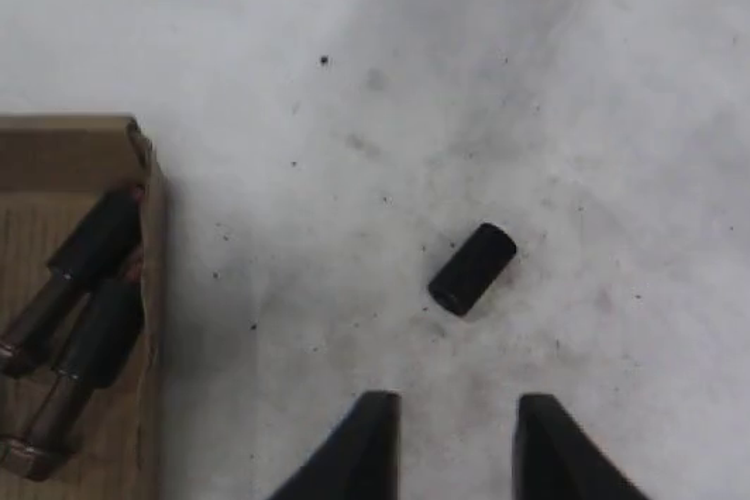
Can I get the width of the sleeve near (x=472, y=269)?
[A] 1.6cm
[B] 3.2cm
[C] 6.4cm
[A] 1.6cm
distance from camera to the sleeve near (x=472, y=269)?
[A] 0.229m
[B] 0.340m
[A] 0.229m
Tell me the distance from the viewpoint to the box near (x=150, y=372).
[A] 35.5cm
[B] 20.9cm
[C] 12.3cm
[B] 20.9cm
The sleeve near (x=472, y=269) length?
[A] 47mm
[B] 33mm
[B] 33mm
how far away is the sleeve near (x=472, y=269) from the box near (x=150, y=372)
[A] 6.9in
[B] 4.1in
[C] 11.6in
[B] 4.1in
